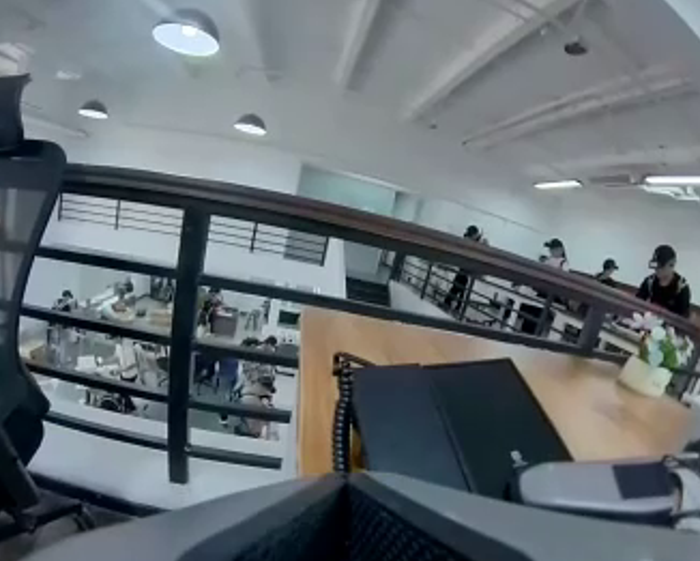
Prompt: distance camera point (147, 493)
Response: Estimated at 0.74 meters.

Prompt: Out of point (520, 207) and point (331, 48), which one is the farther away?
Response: Point (520, 207) is more distant.

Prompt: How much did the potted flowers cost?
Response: The photo can't show what the potted flowers cost.

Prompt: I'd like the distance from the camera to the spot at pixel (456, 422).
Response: Somewhere near 0.18 meters.

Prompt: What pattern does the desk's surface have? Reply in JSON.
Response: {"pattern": "wood grain"}

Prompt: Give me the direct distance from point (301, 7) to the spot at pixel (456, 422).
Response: My estimate is 4.02 meters.

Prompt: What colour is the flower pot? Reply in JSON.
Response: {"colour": "white"}

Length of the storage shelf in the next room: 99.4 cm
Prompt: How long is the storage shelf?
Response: 99.4 cm

